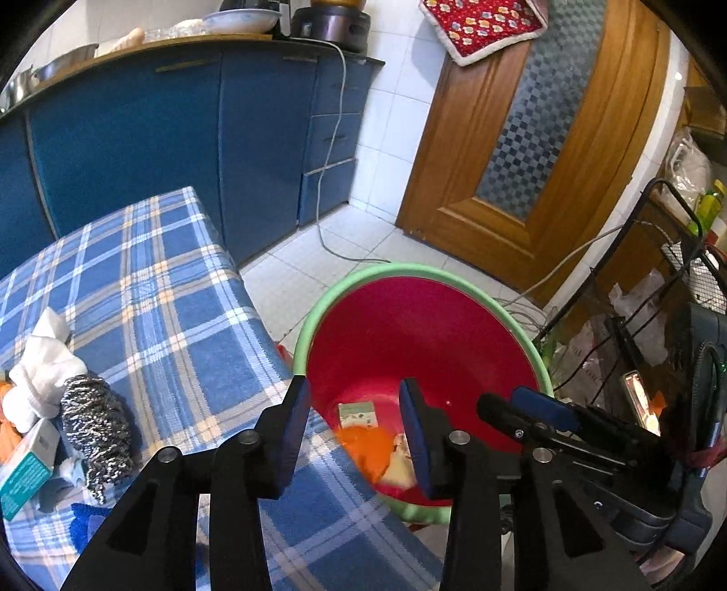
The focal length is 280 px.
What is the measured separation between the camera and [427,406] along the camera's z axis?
93 mm

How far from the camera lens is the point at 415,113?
0.954 meters

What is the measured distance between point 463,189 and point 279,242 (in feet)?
2.627

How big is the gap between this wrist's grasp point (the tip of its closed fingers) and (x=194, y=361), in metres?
0.108

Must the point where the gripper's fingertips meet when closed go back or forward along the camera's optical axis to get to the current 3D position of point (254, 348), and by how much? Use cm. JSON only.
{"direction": "forward", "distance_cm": 4.2}

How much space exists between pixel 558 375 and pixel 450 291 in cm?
42.7

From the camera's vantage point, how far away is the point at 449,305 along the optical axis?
1.014 ft

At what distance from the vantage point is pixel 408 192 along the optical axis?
1.168 metres

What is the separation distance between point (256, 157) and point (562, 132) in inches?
42.91

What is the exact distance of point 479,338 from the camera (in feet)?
1.021

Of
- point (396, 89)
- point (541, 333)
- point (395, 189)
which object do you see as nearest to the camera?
point (541, 333)

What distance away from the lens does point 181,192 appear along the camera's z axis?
11.35 inches

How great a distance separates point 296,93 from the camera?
0.664m

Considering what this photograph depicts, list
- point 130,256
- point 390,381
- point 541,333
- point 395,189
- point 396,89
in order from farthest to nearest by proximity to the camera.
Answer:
point 395,189 → point 396,89 → point 541,333 → point 390,381 → point 130,256

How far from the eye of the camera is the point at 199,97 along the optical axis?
1.383ft

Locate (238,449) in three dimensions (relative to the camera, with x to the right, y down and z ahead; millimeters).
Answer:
(-36, 42, 73)

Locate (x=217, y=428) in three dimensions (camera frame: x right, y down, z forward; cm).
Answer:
(-7.8, 6.6, 13.3)

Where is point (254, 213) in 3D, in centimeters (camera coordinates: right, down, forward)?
(-34.6, -33.0, 85.8)

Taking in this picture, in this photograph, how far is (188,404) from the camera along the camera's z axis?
0.138m

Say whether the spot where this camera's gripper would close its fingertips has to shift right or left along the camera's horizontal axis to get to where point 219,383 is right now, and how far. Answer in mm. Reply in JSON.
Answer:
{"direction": "left", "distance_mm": 84}

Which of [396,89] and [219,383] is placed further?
[396,89]

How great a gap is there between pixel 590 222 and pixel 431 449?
1250mm

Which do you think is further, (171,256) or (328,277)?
(328,277)

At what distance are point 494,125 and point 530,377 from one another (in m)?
0.997

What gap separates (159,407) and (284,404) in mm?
100

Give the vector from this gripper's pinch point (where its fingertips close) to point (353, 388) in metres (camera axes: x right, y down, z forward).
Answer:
(-0.005, 0.085, 0.292)

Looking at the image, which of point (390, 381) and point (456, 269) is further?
point (456, 269)
